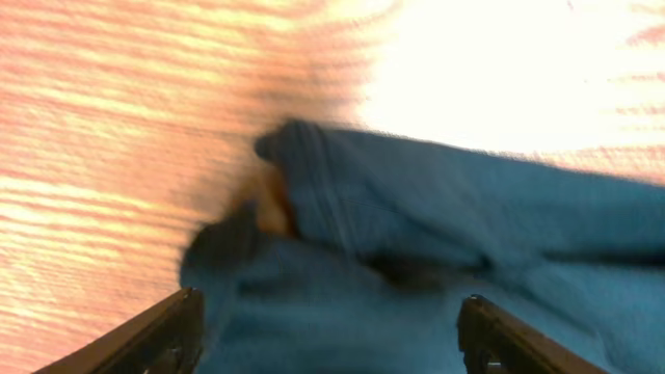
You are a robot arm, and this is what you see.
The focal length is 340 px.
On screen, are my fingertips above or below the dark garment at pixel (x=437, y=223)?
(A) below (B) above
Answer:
(A)
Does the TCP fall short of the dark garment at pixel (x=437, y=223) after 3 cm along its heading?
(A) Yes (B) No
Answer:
(A)
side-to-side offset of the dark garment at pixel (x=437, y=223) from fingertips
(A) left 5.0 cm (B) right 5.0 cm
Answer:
(B)
